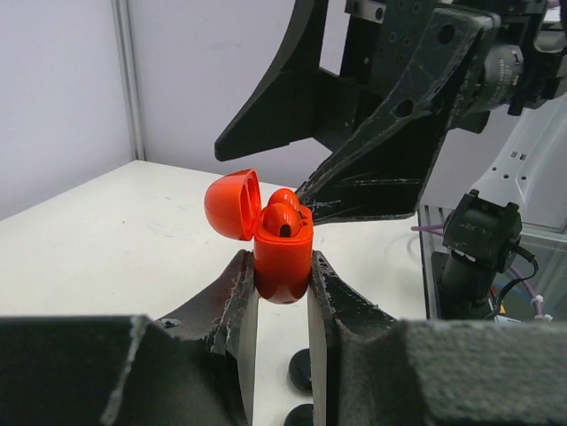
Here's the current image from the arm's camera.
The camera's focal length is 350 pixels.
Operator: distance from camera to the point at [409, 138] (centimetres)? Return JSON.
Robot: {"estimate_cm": 17.9}
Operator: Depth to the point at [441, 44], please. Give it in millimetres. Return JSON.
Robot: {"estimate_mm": 146}
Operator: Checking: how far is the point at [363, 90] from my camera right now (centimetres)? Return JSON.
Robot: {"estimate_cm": 21.0}
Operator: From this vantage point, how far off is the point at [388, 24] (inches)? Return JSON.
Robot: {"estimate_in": 7.2}
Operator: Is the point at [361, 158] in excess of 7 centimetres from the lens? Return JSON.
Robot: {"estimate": true}
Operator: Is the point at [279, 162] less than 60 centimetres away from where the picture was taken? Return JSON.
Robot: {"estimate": false}
